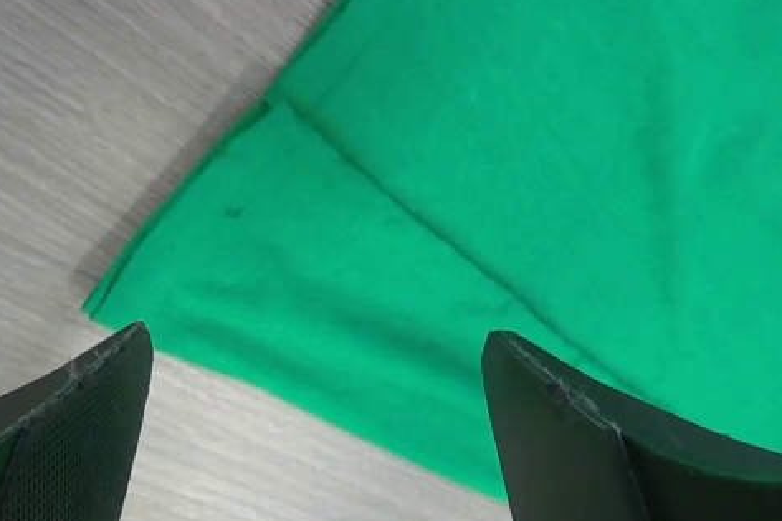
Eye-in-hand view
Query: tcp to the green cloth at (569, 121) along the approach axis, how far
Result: Still 11.1 centimetres.
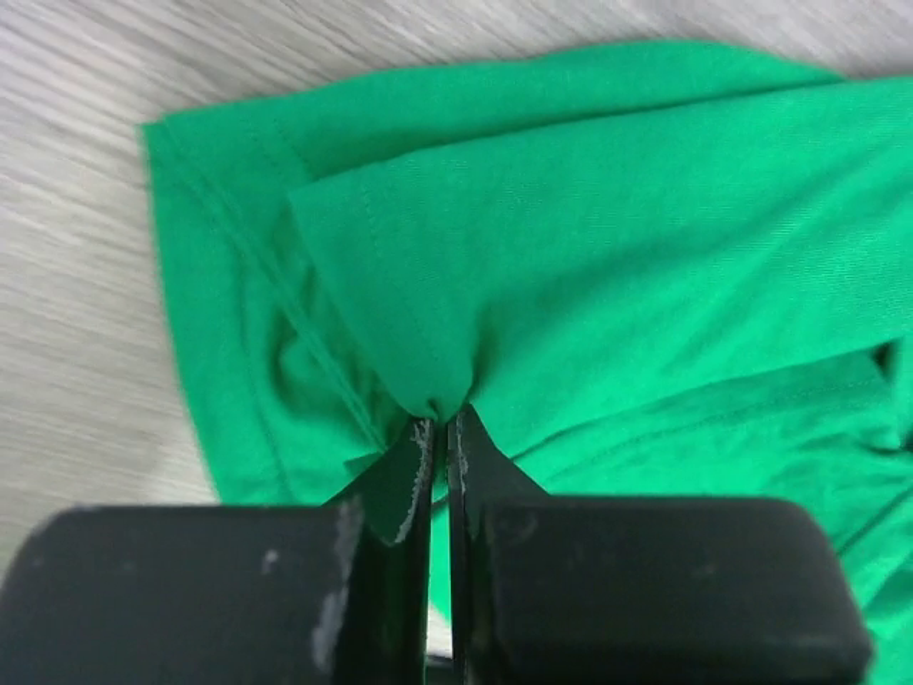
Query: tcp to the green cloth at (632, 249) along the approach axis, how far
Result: Still 3.5 centimetres.
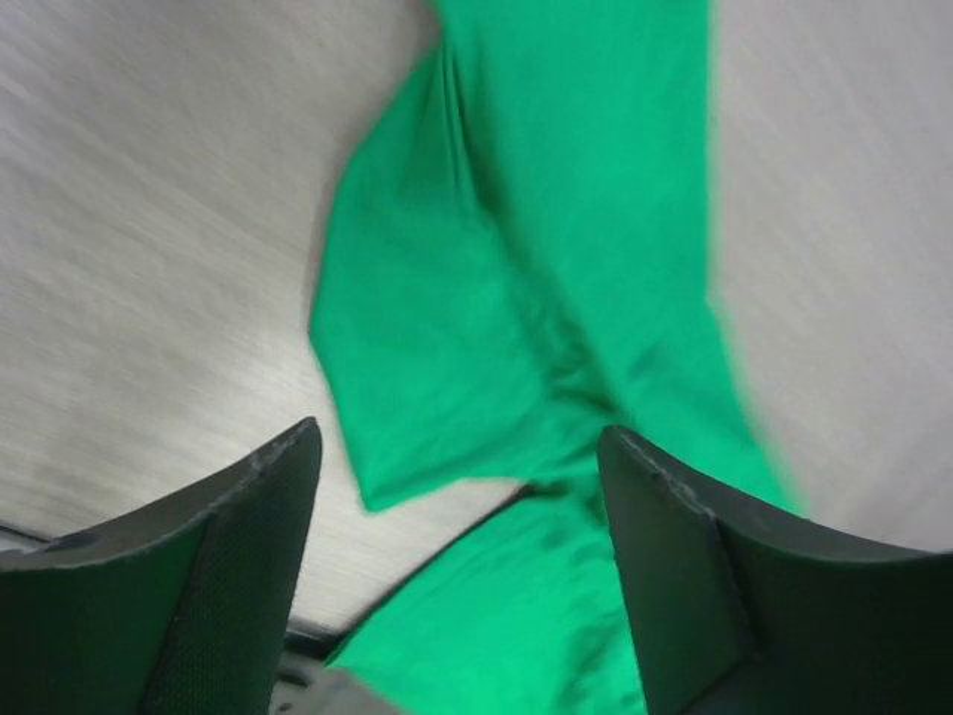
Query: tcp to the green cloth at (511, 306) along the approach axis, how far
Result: Still 10.4 centimetres.
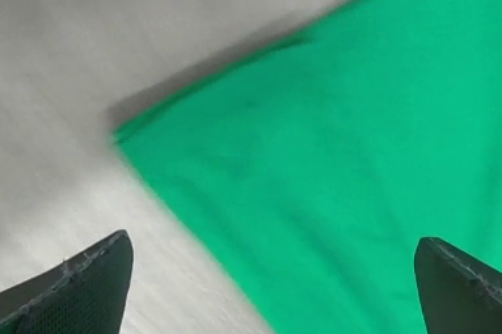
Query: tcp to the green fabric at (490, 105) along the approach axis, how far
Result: Still 13.7 centimetres.
